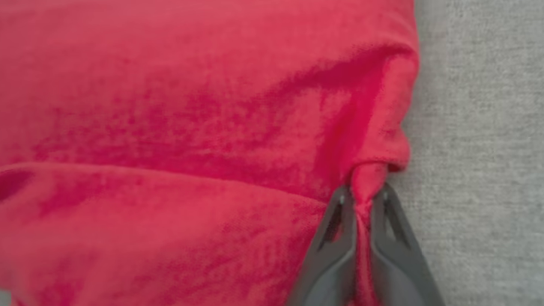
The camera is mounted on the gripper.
Out of point (x=425, y=25) and point (x=475, y=87), closest to the camera is point (x=475, y=87).
Of the two, point (x=329, y=301) and point (x=466, y=127), the farther is point (x=466, y=127).
The camera sees point (x=519, y=247) at a depth of 8 centimeters.
Point (x=466, y=127) and point (x=329, y=301) are 7 centimeters apart.
The estimated distance from point (x=456, y=281) to point (x=425, y=95) is 6 centimeters.
The camera sees point (x=425, y=95) at a depth of 12 centimeters.
